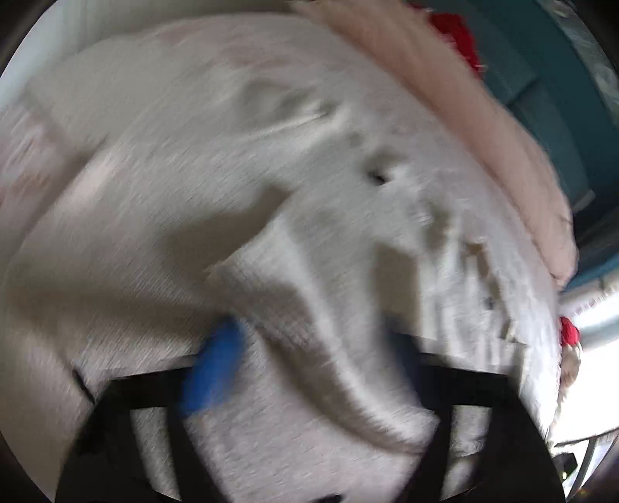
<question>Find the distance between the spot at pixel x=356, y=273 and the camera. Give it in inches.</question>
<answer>7.0 inches.</answer>
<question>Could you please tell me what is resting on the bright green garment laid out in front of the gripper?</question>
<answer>The garment in front of the gripper is cream-white, not bright green.</answer>
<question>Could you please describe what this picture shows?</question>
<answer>A wrist-mounted camera view shows a dark two-fingered gripper over a rumpled cream-white garment on a pale, soft-looking surface, with a pink fluffy item and something teal in the background.</answer>
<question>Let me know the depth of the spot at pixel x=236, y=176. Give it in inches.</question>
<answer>6.3 inches.</answer>
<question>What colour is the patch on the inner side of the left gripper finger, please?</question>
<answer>Bright blue</answer>
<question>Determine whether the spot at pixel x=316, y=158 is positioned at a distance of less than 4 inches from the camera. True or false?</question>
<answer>False.</answer>
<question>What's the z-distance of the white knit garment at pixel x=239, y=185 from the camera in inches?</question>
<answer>6.3 inches.</answer>
